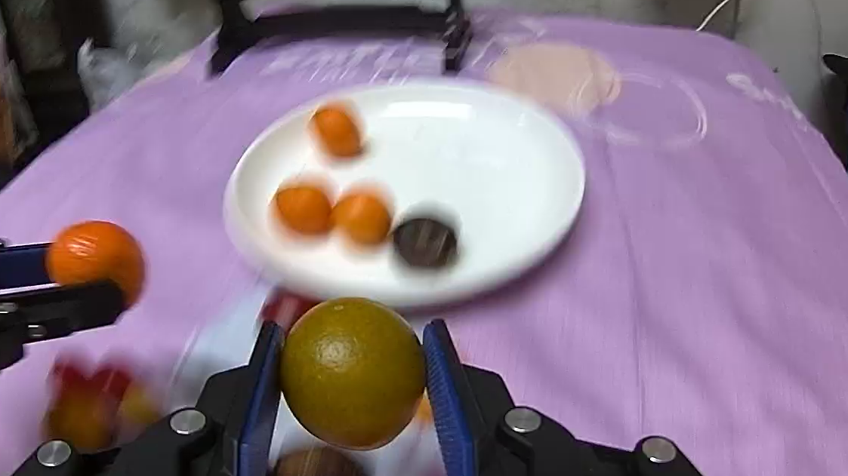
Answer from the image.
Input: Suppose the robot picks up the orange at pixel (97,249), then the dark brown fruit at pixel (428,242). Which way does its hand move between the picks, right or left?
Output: right
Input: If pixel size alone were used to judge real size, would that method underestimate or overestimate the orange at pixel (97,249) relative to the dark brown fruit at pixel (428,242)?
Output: overestimate
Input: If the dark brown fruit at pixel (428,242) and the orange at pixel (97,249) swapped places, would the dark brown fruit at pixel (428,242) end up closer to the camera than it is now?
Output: yes
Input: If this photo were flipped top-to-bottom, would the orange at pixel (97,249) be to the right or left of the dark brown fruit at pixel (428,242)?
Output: left
